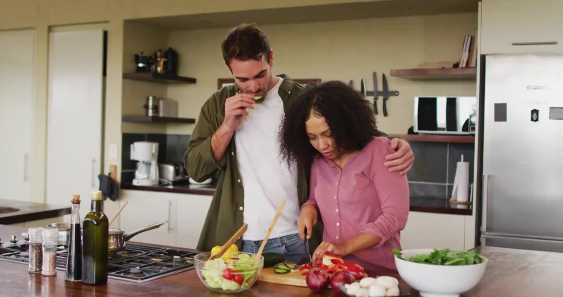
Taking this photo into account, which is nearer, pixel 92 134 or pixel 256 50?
pixel 256 50

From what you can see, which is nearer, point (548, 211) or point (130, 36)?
point (548, 211)

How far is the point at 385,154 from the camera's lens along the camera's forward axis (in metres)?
1.95

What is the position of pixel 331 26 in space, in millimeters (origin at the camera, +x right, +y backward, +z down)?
(400, -4492, -976)

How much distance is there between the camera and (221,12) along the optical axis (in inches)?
170

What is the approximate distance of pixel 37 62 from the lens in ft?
16.7

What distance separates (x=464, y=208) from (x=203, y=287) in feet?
7.98

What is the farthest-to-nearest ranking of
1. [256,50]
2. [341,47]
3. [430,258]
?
1. [341,47]
2. [256,50]
3. [430,258]

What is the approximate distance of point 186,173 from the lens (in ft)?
16.3

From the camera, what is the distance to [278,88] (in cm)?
234

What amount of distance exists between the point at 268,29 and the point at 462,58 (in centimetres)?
164

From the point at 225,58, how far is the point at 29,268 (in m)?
0.98

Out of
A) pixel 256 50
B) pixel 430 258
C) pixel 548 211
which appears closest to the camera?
pixel 430 258

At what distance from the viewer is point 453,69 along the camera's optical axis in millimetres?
3797

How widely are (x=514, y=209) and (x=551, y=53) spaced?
3.24 feet

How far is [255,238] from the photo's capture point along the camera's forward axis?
2.18 metres

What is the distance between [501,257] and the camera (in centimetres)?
215

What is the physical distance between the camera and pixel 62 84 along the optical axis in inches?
195

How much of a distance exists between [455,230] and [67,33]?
11.8 ft

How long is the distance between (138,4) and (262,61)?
112 inches

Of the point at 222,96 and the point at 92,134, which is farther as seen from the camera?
the point at 92,134

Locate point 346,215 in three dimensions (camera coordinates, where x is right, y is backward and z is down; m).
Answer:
(0.23, -1.96, 0.23)

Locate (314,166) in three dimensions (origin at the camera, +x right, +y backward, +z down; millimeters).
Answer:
(121, -2084, 66)
